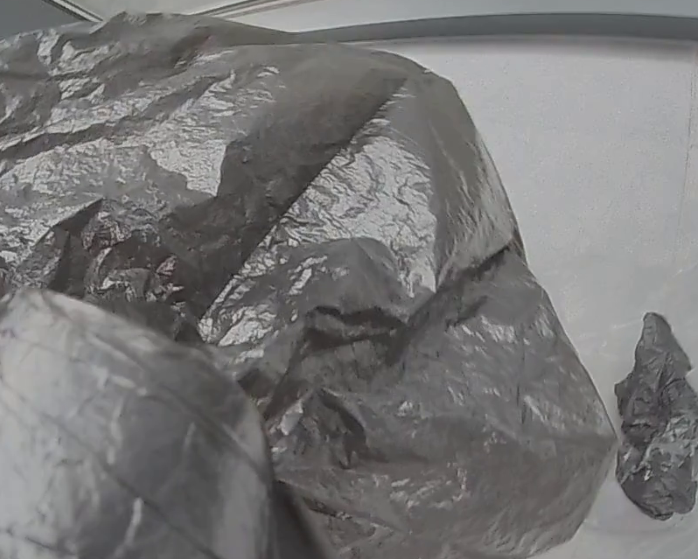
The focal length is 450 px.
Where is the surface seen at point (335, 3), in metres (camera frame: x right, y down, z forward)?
(-0.005, -0.414, 0.617)

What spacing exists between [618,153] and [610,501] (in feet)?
1.172

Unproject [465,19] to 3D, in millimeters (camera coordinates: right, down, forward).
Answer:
(159, -319, 523)

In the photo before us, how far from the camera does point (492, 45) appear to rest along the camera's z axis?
1.772 feet

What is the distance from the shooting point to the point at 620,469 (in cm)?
39.7

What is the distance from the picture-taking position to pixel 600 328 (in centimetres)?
46.0

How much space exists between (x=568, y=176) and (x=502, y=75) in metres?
0.151

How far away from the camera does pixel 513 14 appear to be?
1.589 ft

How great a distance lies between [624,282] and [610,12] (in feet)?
0.933

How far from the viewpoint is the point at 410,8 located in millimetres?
553

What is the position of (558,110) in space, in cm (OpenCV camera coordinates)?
(24.9, -18.7, 49.6)

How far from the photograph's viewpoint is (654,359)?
0.373 m

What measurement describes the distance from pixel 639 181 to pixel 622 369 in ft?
0.628

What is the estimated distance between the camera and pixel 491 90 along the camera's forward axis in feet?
1.768

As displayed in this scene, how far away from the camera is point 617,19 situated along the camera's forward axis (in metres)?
0.433

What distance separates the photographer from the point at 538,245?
0.501 meters
